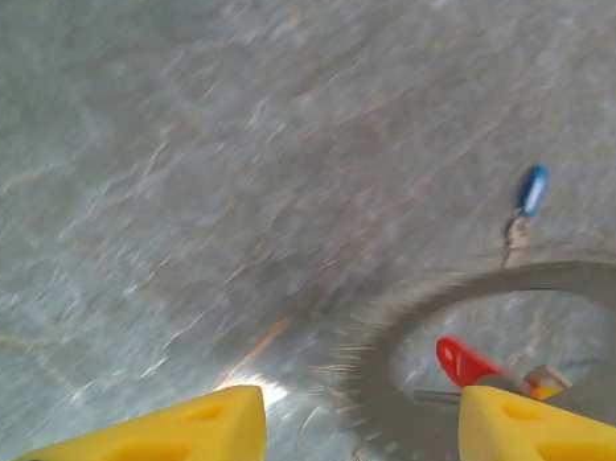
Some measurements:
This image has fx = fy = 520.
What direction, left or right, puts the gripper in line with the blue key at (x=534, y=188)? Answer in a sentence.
From the hand's current position, the blue key at (x=534, y=188) is to the right.
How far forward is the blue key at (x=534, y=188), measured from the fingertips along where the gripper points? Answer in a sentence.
The gripper's remaining advance to be level with the blue key at (x=534, y=188) is 292 mm.
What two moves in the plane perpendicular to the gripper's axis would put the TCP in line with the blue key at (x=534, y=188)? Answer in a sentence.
To line the gripper up with the blue key at (x=534, y=188) in its own frame, it should move 129 mm to the right and 77 mm down.
